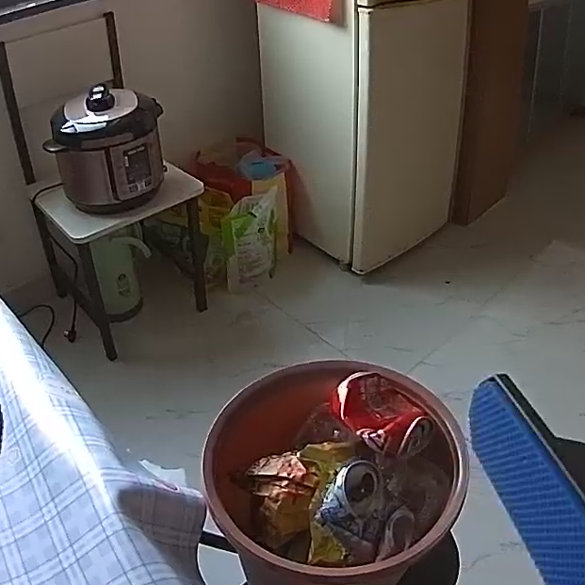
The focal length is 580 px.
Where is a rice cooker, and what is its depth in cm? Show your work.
Location: (105, 136)
Edge pixels: (102, 84), (106, 212)
Size in the image = sqrt((106 - 102)**2 + (212 - 84)**2) = 128 px
Physical size ~ 32.0 cm
Distance from the camera = focal length * physical size / size in the image = 580 * 32.0 / 128 = 145.0 cm
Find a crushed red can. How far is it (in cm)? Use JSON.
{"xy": [366, 403], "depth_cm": 55.4}
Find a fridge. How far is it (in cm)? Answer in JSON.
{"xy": [362, 92], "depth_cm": 150.1}
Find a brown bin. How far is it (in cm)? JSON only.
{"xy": [257, 424], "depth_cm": 59.8}
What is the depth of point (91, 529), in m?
0.402
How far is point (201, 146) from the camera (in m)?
1.998
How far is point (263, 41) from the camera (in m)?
1.760
